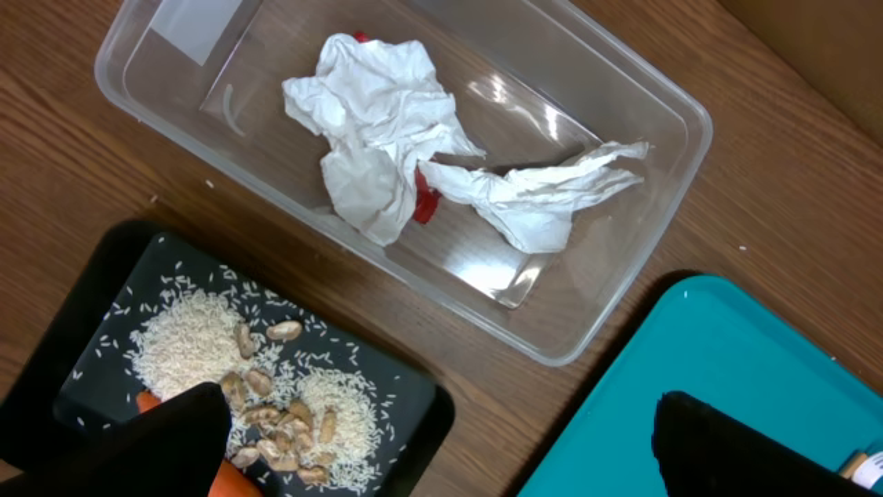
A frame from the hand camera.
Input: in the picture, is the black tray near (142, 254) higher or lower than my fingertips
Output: Higher
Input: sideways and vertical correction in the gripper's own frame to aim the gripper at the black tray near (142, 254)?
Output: Left by 22 cm; down by 7 cm
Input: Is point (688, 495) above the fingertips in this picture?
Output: No
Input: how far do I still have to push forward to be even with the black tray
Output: 22 cm
